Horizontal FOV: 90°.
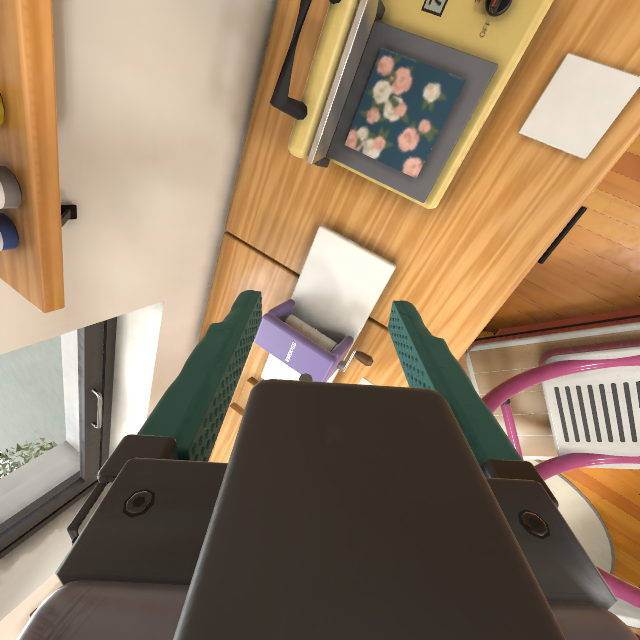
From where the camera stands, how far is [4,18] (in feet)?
0.65

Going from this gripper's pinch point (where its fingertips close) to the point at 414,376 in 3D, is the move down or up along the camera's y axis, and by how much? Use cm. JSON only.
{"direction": "down", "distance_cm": 2.7}

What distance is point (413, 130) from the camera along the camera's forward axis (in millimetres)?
429

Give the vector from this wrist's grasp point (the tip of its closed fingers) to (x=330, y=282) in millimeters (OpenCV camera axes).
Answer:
(17, -67, 438)

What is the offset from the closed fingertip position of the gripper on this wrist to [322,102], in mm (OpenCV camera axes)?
(-1, -206, 138)

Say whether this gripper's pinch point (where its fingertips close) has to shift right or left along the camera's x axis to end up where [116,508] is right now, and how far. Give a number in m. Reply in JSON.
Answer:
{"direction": "left", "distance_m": 0.037}

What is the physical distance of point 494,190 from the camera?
46.4 cm

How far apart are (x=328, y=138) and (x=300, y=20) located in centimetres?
15.8

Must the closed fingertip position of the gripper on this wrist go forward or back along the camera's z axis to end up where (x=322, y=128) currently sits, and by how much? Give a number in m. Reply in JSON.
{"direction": "forward", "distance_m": 0.147}

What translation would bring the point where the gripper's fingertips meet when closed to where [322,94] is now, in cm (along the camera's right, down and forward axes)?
(-0.1, -21.0, 13.4)

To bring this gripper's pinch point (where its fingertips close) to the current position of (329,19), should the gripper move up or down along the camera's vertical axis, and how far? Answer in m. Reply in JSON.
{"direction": "up", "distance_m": 0.256}

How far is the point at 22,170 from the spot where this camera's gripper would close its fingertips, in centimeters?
26.5

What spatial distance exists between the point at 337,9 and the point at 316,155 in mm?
115

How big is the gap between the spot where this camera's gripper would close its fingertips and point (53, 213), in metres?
0.26

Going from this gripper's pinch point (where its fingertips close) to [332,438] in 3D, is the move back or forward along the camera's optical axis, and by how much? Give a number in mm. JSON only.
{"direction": "back", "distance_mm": 128}

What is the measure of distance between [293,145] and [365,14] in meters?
0.12

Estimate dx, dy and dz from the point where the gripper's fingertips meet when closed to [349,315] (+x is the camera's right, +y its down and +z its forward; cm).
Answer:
(5.4, -0.3, 44.4)

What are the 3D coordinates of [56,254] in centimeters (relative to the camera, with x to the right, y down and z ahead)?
(-23.7, -5.9, 28.5)

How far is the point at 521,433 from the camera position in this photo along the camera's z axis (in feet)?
3.92

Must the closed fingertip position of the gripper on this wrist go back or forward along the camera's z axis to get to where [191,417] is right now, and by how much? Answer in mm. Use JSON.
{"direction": "back", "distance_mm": 84}
